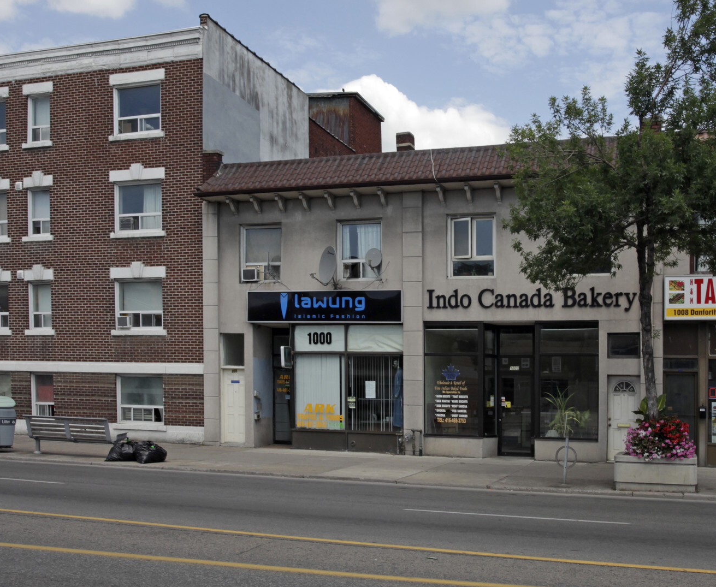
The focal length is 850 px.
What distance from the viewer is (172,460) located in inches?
813

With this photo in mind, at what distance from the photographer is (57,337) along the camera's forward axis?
25.9m

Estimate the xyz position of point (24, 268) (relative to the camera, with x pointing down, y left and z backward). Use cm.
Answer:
(-80, 1002, -2635)

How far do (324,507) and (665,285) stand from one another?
31.4ft

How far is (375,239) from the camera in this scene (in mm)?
21947

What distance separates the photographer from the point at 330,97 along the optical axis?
34626mm

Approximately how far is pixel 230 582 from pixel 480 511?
5.61 metres

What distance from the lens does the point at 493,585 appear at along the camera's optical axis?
28.1 feet

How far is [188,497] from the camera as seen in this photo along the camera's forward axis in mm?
14735

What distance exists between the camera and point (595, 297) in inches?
769

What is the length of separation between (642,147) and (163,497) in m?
10.2

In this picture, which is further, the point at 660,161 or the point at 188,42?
the point at 188,42

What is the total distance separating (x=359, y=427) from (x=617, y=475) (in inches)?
311

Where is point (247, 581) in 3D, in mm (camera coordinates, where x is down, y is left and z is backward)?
(2857, 1090, -8771)

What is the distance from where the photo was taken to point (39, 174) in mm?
25900

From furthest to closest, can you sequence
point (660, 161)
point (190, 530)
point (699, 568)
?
1. point (660, 161)
2. point (190, 530)
3. point (699, 568)

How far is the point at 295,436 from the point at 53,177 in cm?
1076

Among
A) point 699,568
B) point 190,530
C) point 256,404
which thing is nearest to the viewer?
point 699,568

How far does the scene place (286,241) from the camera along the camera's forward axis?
22.9 meters

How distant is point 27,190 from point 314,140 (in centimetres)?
1053

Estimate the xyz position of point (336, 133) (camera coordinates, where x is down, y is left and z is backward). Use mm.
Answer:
(-6586, 873, -34593)

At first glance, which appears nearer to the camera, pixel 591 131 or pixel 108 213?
pixel 591 131

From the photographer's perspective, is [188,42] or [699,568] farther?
[188,42]
